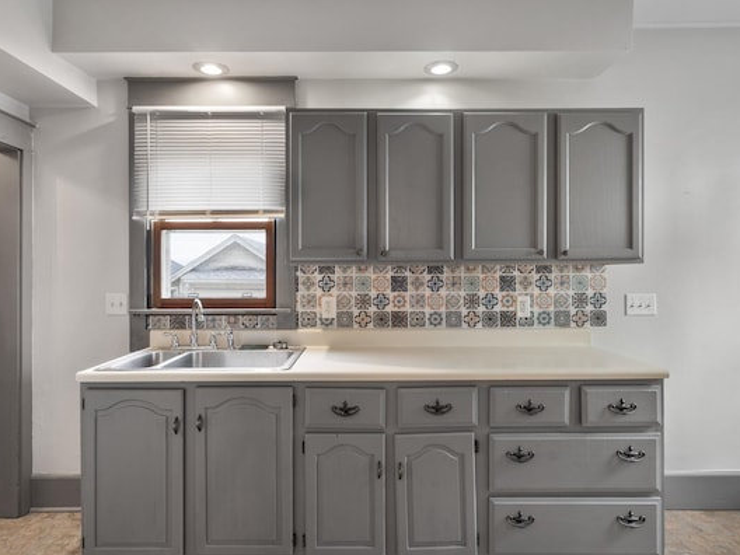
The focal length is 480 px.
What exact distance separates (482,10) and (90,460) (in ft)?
8.10

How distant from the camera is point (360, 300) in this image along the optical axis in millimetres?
2513

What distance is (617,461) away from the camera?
1.86 meters

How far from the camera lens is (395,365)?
2.02 metres

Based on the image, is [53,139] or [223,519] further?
[53,139]

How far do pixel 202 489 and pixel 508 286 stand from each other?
1680 mm

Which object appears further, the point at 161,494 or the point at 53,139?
the point at 53,139

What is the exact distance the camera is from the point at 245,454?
192 cm

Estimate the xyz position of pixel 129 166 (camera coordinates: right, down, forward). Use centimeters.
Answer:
(-123, -57, 254)

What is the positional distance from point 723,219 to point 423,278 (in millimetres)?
1602

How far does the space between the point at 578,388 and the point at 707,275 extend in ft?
3.95

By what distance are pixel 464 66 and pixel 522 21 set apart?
0.31m

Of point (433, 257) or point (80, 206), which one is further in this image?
point (80, 206)

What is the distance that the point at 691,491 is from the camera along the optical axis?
246 centimetres

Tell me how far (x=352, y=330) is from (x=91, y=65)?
1.77 meters

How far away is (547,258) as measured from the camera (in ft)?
7.11

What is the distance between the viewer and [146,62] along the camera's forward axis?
89.5 inches

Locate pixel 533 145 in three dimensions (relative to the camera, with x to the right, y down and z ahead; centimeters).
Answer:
(74, -60, 214)

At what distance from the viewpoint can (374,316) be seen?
98.7 inches

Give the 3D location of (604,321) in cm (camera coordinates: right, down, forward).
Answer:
(123, 23, 249)

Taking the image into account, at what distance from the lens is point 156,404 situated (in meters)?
1.93
